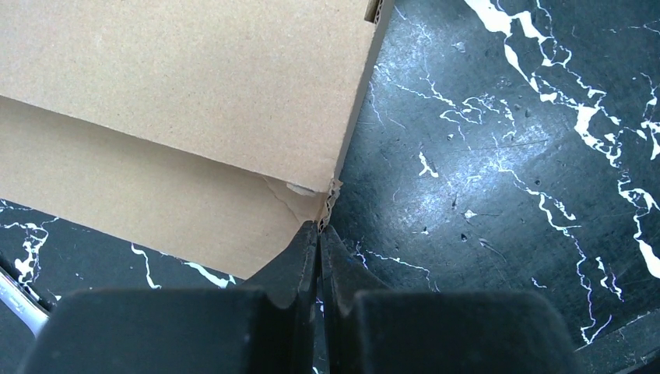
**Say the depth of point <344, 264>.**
That's 3.7 in.

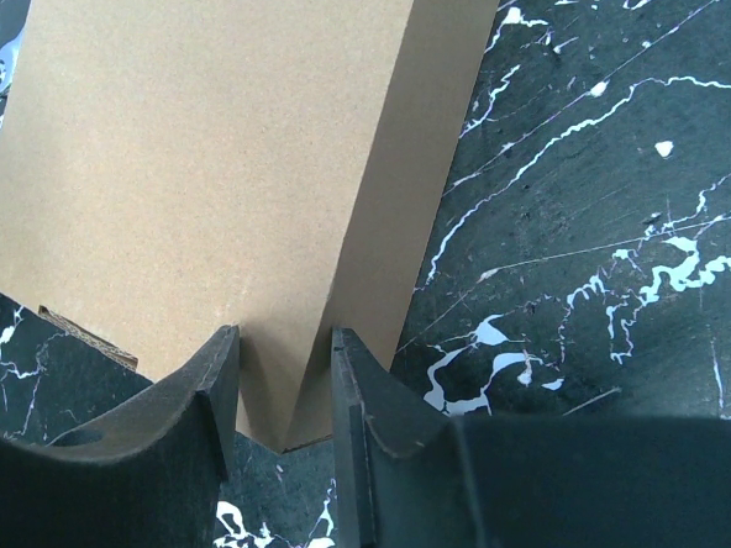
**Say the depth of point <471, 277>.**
That's 7.2 in.

